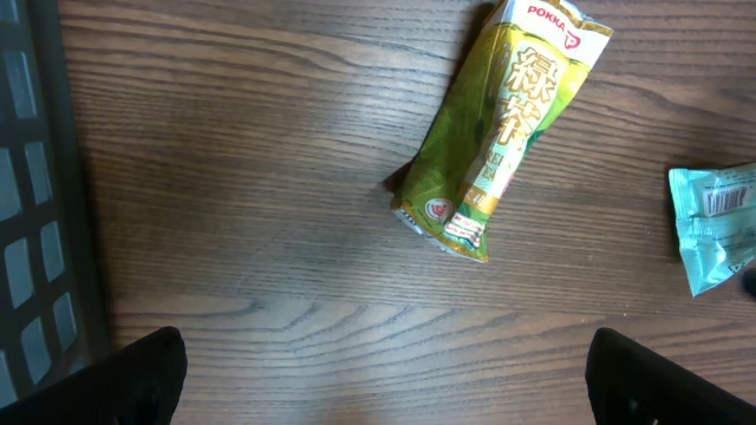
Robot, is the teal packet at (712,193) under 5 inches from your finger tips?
no

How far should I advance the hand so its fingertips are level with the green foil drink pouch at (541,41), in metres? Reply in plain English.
Moving straight along its axis, the tool tip reaches the level of the green foil drink pouch at (541,41) after 0.119 metres.

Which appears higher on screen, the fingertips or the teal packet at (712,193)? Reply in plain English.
The teal packet at (712,193) is higher in the picture.

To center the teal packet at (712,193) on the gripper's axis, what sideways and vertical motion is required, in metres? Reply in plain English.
To center the teal packet at (712,193) on the tool axis, the gripper moves 0.226 metres to the right and 0.028 metres down.

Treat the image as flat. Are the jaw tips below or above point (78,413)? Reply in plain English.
In the image, the jaw tips are above point (78,413).

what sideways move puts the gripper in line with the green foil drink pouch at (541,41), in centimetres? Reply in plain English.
In the left-right direction, the green foil drink pouch at (541,41) is displaced from the claw by 7.4 centimetres to the right.

